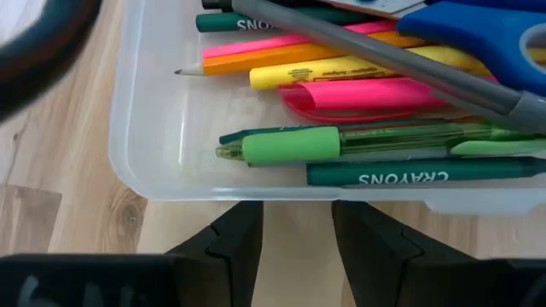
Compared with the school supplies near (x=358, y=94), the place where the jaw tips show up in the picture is lower.
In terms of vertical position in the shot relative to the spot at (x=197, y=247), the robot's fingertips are further up.
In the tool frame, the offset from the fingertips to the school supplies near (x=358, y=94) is 2 centimetres right, 4 centimetres up and 1 centimetre forward.
